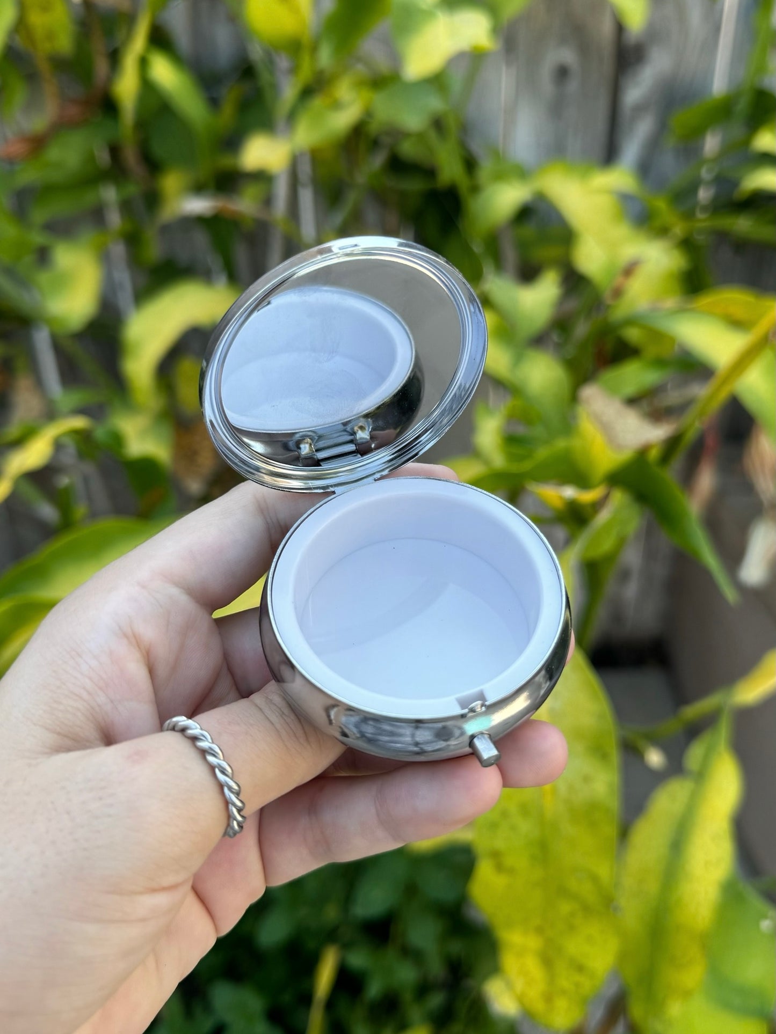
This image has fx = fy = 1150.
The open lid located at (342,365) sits 0.20 m from the camera.
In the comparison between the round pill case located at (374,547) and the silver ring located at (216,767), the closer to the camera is the silver ring.
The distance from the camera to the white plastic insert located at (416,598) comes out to 0.20 m.
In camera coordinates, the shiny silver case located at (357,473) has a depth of 0.20 m.
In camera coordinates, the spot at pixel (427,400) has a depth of 0.21 m.
